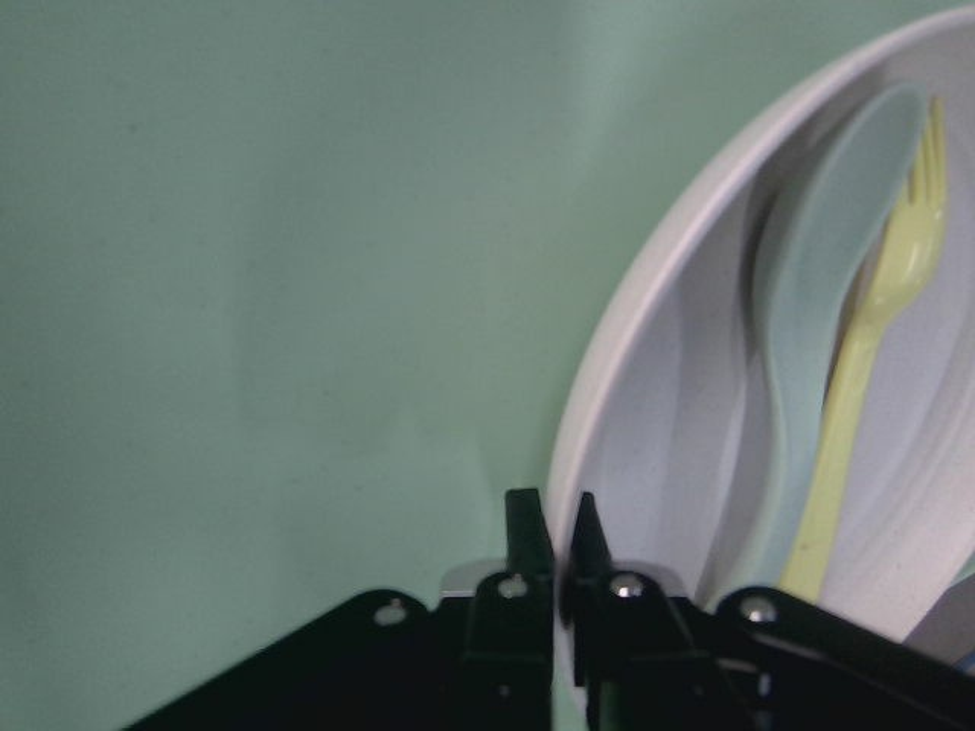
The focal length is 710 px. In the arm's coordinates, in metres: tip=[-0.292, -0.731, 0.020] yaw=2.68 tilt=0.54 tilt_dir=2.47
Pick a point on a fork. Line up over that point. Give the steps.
Fork: pixel (853, 383)
Where the gripper would land: (502, 495)
Offset right in the image ≈ 0.116 m
Offset up in the image ≈ 0.011 m
Image right, in the arm's axes = (cos(yaw), sin(yaw)) = (cos(2.68), sin(2.68)) = (-0.895, 0.445)
Image up, in the arm's axes = (-sin(yaw), cos(yaw)) = (-0.445, -0.895)
Move = offset right × image right + offset up × image up = 0.116 × (-0.895, 0.445) + 0.011 × (-0.445, -0.895) = (-0.109, 0.042) m
New position = tip + move = (-0.292, -0.731) + (-0.109, 0.042) = (-0.401, -0.689) m
Distance to move = √((-0.109)² + 0.042²) = 0.117 m
Already lined up (within 0.02 m)? 0.117 ≥ 0.02, so no
